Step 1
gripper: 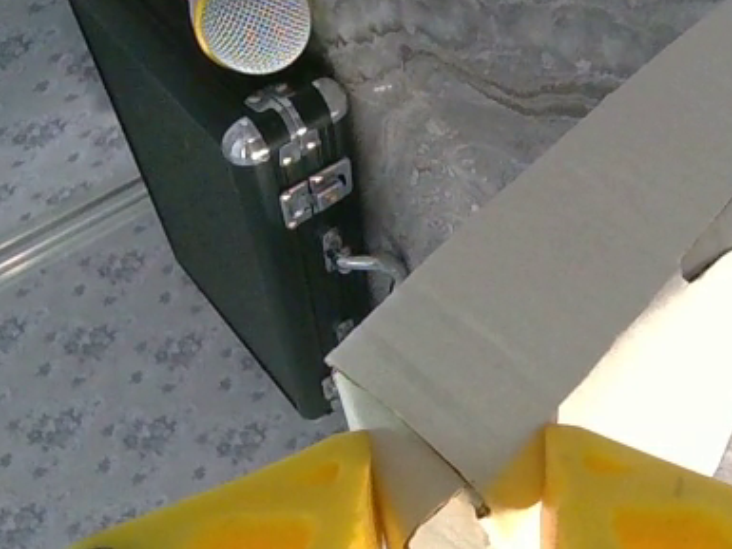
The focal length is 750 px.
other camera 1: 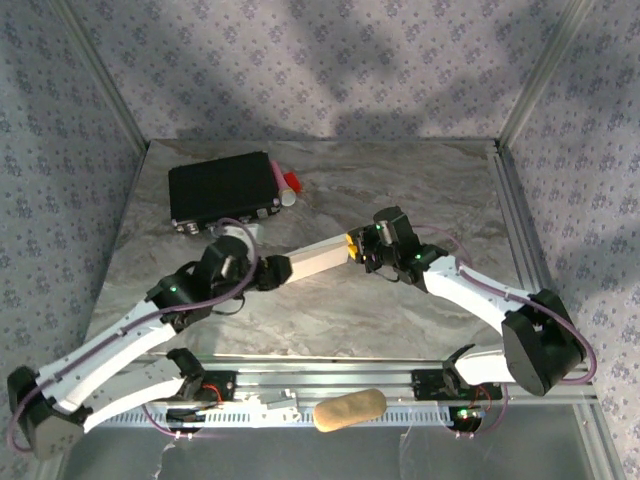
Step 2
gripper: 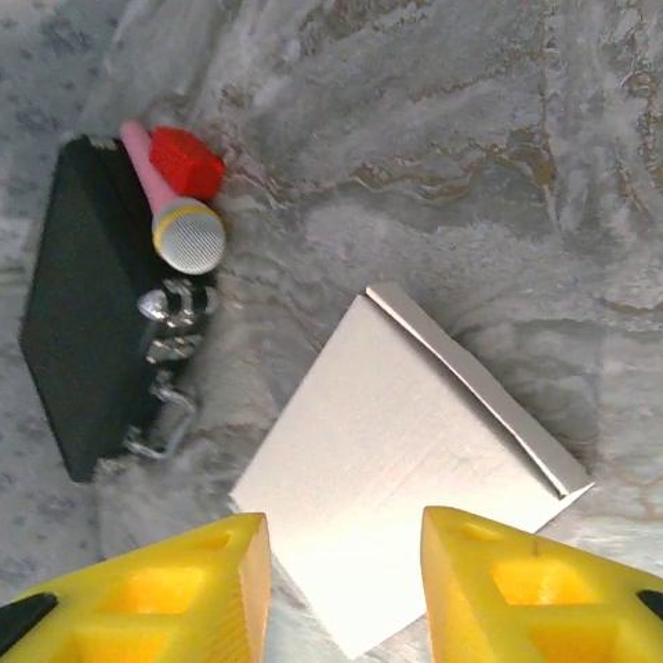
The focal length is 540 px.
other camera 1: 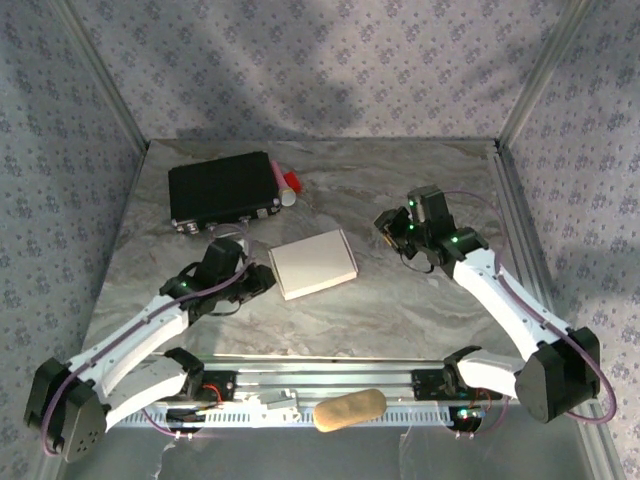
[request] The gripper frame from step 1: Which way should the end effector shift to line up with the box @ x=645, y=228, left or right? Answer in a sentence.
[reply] With respect to the fingers, the box @ x=645, y=228 is located on the right.
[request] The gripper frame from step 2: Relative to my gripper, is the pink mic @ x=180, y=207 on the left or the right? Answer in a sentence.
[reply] With respect to the fingers, the pink mic @ x=180, y=207 is located on the left.
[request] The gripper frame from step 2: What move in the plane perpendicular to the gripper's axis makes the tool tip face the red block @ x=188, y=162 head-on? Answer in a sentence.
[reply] Pointing the fingers straight at the red block @ x=188, y=162 calls for a shift of 11.1 centimetres to the left and 1.7 centimetres up.
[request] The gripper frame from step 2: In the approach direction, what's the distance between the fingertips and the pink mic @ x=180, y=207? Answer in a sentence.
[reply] For the fingertips to be even with the pink mic @ x=180, y=207, the arm must advance 32.2 centimetres.
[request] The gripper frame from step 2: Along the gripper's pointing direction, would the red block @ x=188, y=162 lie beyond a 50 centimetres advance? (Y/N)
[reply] N
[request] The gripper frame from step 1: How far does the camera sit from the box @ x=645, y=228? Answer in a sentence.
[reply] From the lens, the box @ x=645, y=228 is about 11.3 centimetres away.
